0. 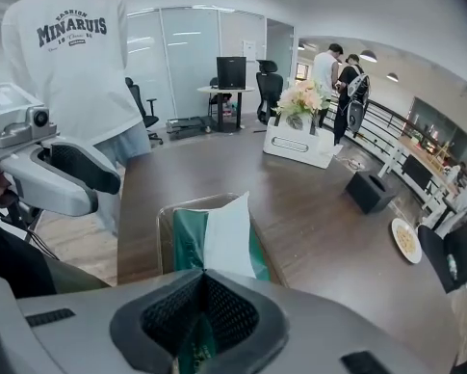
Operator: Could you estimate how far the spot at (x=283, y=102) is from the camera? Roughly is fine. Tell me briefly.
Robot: I'd say 47 cm.
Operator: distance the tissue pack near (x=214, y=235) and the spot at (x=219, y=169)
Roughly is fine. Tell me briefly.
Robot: Just about 35 cm.
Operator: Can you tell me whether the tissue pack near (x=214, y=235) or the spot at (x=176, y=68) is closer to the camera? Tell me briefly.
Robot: The tissue pack near (x=214, y=235) sits closer.
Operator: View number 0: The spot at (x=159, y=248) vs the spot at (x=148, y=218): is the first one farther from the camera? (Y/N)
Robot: N
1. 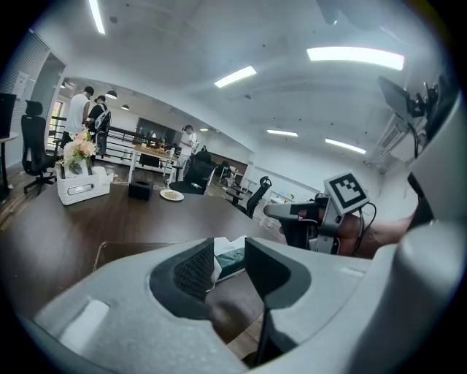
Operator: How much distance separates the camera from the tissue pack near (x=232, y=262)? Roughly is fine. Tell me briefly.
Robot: The camera is 27 cm from the tissue pack near (x=232, y=262).
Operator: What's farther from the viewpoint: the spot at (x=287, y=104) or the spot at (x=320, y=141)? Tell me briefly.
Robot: It's the spot at (x=320, y=141).
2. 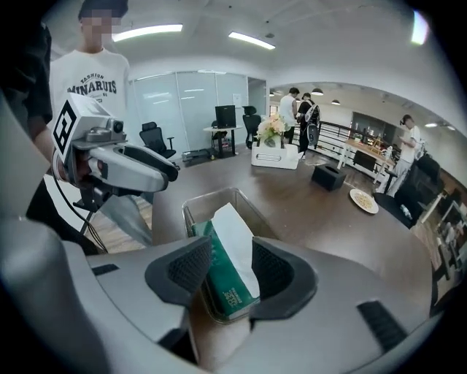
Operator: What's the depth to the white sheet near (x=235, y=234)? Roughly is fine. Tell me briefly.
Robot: Close to 17 cm.
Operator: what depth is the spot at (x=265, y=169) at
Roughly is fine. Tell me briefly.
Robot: Maybe 55 cm.
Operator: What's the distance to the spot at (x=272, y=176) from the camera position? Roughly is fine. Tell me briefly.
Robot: Somewhere near 49 cm.
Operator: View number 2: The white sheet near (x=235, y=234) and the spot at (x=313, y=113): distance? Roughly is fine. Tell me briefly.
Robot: I'd say 282 cm.
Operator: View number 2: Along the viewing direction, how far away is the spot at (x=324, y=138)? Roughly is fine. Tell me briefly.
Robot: I'd say 287 cm.
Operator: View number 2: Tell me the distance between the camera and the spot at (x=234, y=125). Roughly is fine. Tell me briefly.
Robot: Roughly 225 cm.
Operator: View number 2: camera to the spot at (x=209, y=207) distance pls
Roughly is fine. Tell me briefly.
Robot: Its depth is about 26 cm.
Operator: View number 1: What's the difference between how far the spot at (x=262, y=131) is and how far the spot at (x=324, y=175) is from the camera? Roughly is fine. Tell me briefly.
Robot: 144 cm.
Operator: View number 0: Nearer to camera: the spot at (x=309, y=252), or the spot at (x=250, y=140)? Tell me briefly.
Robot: Should be the spot at (x=309, y=252).
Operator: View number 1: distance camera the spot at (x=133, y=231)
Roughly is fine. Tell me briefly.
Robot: I'd say 29 cm.
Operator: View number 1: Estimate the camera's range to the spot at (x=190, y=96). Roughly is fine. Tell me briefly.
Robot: Somewhere near 279 cm.
